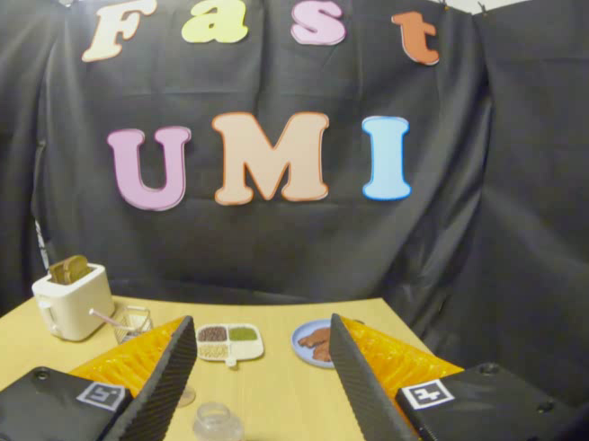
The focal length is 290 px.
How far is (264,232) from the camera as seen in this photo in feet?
3.053

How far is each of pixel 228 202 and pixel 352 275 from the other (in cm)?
48.6

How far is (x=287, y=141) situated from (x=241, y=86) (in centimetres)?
25.2

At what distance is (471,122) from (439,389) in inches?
42.02

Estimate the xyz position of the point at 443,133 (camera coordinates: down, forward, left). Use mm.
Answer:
(-327, 863, -509)

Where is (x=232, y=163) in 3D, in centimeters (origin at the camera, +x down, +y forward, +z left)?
(-20.0, 87.8, 19.0)

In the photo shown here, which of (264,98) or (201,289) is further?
(201,289)

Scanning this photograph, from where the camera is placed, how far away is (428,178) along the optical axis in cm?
88.9

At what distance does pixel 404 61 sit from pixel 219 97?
0.651 m

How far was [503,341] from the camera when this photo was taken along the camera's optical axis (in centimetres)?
69.6

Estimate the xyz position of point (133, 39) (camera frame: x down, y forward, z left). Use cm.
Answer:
(-76.0, 75.8, 57.9)

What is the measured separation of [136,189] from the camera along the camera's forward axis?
0.889 meters

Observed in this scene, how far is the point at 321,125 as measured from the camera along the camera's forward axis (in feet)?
2.847

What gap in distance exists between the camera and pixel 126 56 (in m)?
0.772

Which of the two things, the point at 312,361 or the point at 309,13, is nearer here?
the point at 312,361

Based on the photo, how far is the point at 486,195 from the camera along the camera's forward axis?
0.855m

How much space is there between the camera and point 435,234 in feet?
3.039

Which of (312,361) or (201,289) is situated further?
(201,289)

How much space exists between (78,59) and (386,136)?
120.4 cm

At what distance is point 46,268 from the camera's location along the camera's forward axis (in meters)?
0.879

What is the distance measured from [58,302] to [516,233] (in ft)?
4.167
